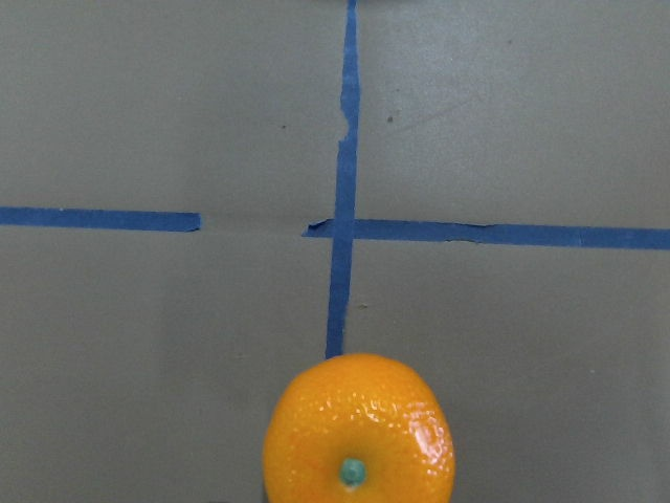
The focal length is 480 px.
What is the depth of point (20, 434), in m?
0.23
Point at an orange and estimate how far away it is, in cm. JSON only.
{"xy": [359, 434], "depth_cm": 16.8}
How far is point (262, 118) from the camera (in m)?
0.25
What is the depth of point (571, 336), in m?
0.22
